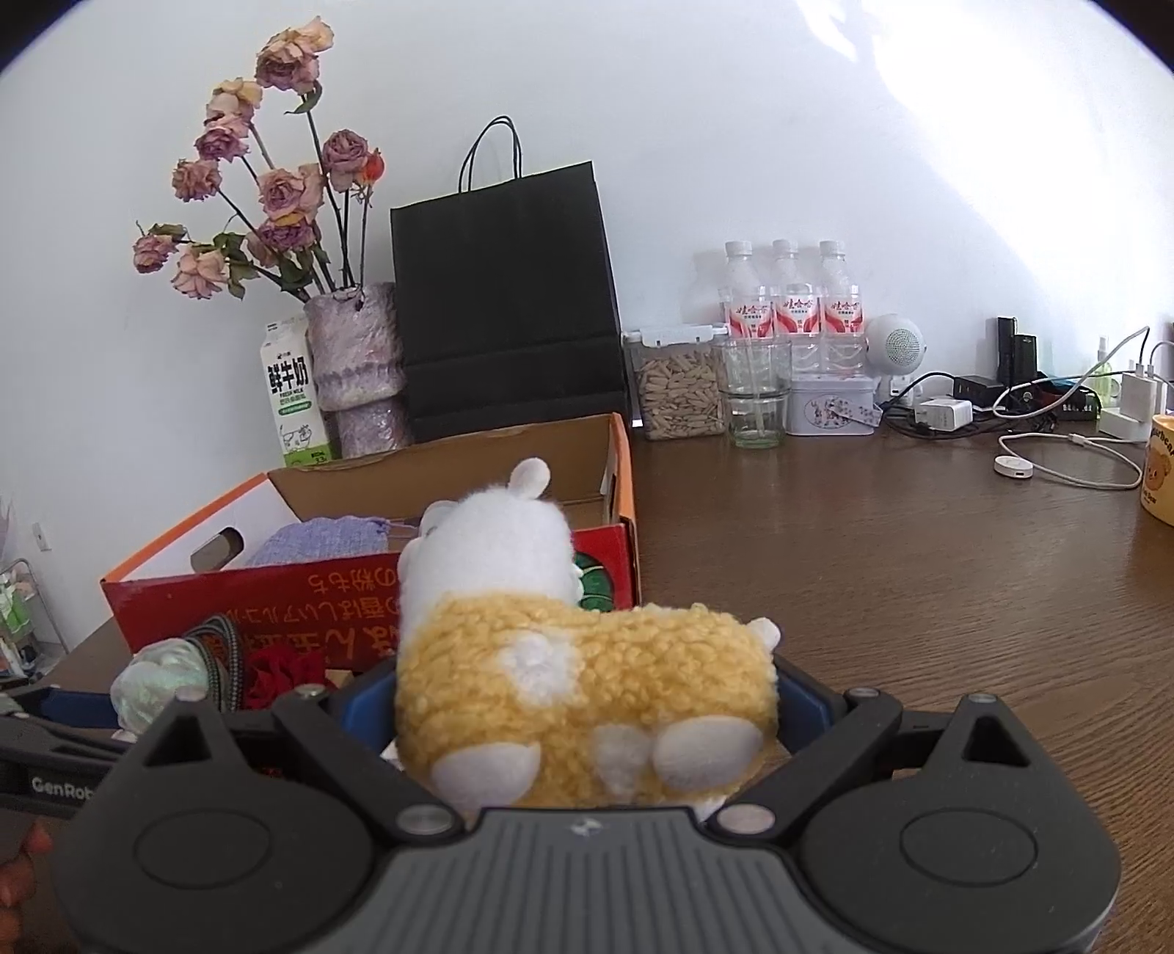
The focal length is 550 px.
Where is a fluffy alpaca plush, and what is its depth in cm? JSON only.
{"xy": [580, 676], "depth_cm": 10.6}
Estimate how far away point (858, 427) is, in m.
0.55
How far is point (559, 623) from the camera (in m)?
0.12
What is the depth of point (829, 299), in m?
0.58
